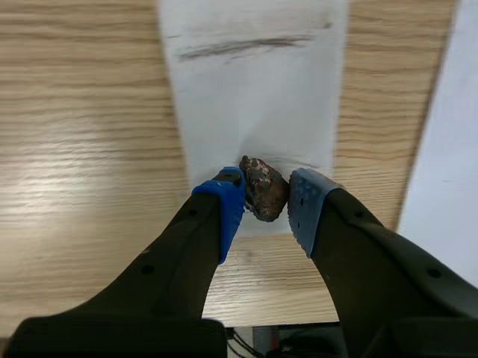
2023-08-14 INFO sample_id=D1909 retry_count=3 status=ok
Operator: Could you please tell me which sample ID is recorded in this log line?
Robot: The sample ID recorded is D1909.
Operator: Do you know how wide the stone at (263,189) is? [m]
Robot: 0.020
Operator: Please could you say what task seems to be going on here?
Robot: Rubbing a stone on a white plate
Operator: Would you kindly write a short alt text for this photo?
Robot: A gripper with blue-tipped fingers holds a small dark stone over a white rectangle on a wooden surface.
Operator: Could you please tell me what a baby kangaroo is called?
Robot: A baby kangaroo is called a joey.
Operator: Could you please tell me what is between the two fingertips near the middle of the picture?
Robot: It is a small, dark brown, stone-like lump.
